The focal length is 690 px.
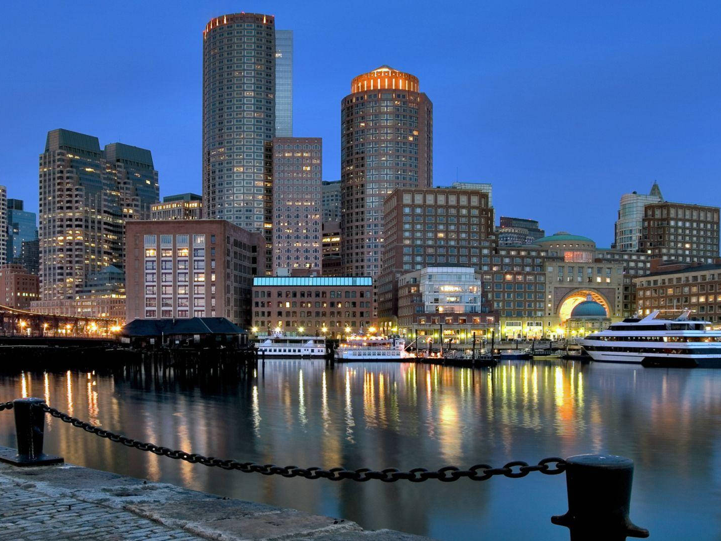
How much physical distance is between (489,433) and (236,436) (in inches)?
651

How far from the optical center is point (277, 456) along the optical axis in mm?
36664

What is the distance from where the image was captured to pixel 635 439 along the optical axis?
4413cm

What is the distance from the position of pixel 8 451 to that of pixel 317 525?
33.1 ft

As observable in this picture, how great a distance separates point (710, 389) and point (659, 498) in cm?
5803

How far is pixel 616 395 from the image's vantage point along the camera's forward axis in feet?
235

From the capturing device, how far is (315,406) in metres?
59.8

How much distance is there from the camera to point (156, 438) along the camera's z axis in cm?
4219

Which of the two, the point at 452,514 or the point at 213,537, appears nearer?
the point at 213,537

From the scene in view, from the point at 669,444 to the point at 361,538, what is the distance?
3826cm

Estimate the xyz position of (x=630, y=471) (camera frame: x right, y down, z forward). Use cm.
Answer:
(290, 216, 756)

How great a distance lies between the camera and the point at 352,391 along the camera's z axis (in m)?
73.9

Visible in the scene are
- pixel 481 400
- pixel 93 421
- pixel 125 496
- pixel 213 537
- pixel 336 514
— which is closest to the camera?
pixel 213 537

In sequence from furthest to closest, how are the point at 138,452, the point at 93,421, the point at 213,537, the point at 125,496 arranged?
the point at 93,421 → the point at 138,452 → the point at 125,496 → the point at 213,537

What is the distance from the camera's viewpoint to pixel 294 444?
4054 centimetres

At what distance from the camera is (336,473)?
1046cm

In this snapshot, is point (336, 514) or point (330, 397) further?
point (330, 397)

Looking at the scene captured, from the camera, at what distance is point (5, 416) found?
49042mm

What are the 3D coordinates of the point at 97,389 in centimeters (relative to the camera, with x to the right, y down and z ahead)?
(-2903, 1317, 7448)

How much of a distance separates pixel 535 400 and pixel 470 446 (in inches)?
1062

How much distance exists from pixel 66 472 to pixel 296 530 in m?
6.66

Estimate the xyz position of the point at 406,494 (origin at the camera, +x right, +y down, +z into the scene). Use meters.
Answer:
(1.90, 9.23, 28.53)

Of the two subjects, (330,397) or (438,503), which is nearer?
(438,503)
